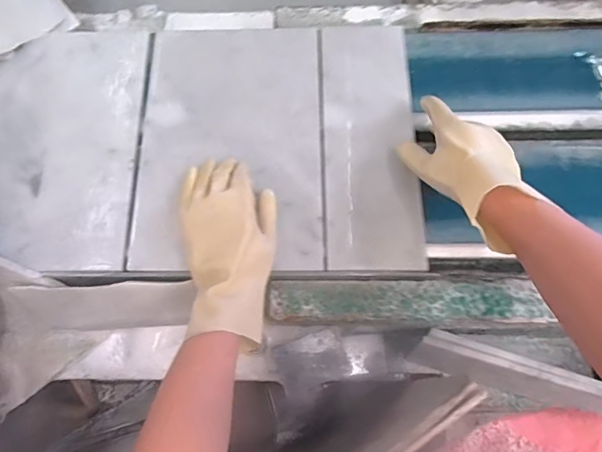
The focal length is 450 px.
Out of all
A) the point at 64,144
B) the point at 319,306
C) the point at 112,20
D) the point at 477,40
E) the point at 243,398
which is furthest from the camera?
the point at 243,398

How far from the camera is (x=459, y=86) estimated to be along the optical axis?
52.8 cm

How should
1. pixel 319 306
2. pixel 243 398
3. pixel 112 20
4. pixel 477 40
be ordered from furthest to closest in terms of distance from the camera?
1. pixel 243 398
2. pixel 112 20
3. pixel 477 40
4. pixel 319 306

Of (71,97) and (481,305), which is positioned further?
(71,97)

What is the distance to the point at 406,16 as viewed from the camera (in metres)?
0.577

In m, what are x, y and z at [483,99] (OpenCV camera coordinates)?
(0.210, -0.146, 0.530)

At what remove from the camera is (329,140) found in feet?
1.664

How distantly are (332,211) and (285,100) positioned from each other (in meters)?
0.147

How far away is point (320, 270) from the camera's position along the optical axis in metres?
0.461

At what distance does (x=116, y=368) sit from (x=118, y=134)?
26.6 centimetres

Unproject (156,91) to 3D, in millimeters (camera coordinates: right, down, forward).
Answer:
(-171, -160, 529)

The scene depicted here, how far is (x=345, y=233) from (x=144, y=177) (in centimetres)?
22.9

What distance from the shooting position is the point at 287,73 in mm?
536

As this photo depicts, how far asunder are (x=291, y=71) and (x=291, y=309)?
27.9cm

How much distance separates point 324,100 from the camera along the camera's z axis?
0.522m

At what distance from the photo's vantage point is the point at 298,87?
0.529m

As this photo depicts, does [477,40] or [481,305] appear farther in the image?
[477,40]

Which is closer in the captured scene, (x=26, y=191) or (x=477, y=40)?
(x=26, y=191)

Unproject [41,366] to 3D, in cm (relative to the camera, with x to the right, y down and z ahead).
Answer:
(-28.9, 15.6, 49.0)

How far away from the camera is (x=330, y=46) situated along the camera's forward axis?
542 millimetres

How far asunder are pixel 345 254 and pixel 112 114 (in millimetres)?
315

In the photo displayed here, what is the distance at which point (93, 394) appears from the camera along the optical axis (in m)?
0.927

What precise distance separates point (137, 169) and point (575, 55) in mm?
510
